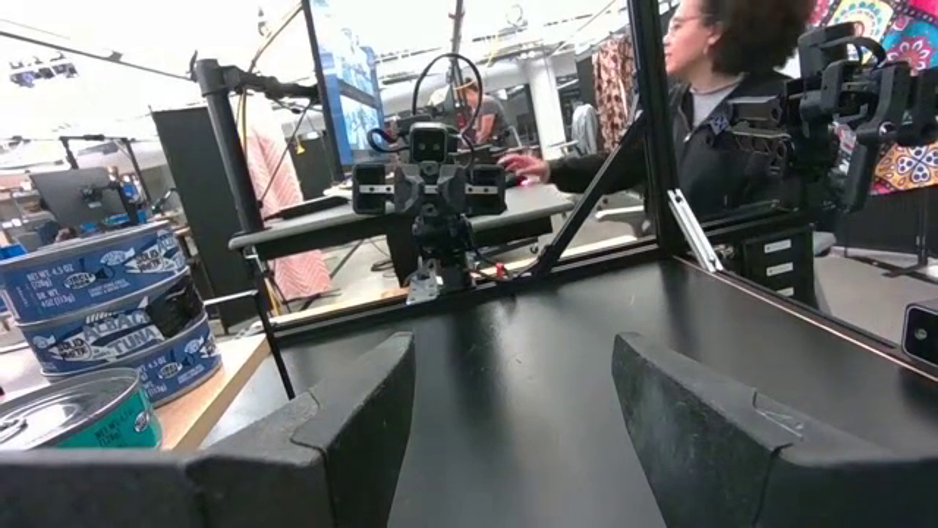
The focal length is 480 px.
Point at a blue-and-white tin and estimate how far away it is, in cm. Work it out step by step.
Location: (173, 365)
Edges: (161, 343), (186, 391)
Span in the image = sqrt((186 - 161)^2 + (391 - 343)^2) = 54 px
Actual span: about 3.2 cm
Distance = focal length * actual span / span in the image = 480 * 3.2 / 54 = 28.4 cm
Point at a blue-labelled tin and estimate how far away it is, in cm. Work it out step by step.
Location: (82, 272)
Edges: (82, 238), (102, 303)
Span in the image = sqrt((102 - 82)^2 + (303 - 238)^2) = 68 px
Actual span: about 3.4 cm
Distance = focal length * actual span / span in the image = 480 * 3.4 / 68 = 24.0 cm
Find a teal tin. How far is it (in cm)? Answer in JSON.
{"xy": [90, 411], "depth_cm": 20.1}
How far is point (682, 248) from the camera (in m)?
0.761
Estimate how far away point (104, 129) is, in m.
3.914
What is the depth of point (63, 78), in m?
3.686
